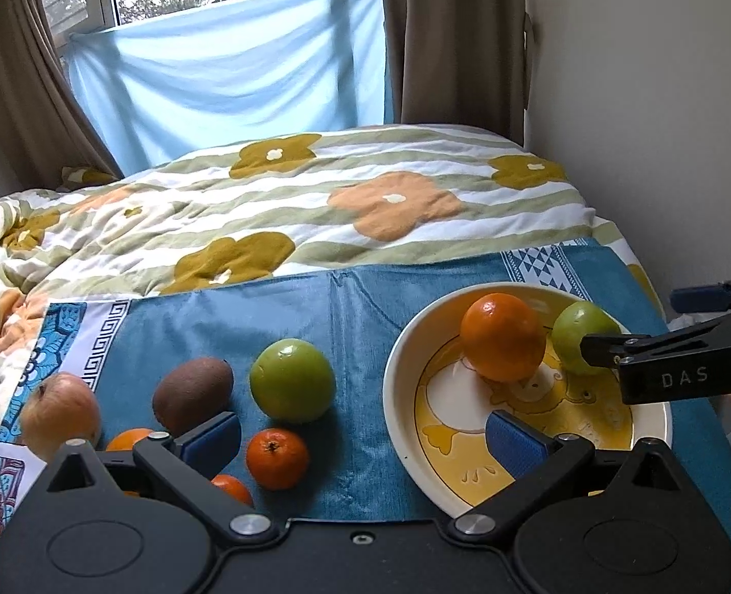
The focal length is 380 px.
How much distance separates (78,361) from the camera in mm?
303

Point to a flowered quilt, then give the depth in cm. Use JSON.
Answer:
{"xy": [319, 204], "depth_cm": 85.1}

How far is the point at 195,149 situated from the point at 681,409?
1719 mm

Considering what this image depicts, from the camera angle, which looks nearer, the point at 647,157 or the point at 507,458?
the point at 507,458

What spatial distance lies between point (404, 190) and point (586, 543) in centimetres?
88.5

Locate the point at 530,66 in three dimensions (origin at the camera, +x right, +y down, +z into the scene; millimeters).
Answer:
(604, -869, 1131)

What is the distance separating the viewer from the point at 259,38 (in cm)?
119.6

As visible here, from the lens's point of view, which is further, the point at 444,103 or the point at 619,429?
the point at 444,103

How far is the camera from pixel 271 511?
202 millimetres

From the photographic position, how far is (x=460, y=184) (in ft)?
2.957

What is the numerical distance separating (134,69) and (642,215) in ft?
6.053

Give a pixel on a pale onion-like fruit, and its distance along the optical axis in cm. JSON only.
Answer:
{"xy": [61, 416], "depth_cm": 19.6}

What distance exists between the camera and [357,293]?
0.344 meters

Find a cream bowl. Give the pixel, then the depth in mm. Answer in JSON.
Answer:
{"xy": [395, 378], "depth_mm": 235}

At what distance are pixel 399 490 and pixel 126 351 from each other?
0.277 m

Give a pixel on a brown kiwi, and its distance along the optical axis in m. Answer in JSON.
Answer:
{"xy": [193, 396], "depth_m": 0.237}

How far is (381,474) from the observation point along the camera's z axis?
0.709 feet

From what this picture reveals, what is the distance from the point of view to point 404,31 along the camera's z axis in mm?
1158

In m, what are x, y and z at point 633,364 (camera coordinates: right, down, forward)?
(0.115, 0.027, 0.133)

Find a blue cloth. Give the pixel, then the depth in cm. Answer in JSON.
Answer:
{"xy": [360, 332], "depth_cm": 31.1}

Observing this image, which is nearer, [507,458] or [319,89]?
[507,458]

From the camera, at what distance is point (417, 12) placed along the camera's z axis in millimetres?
1047
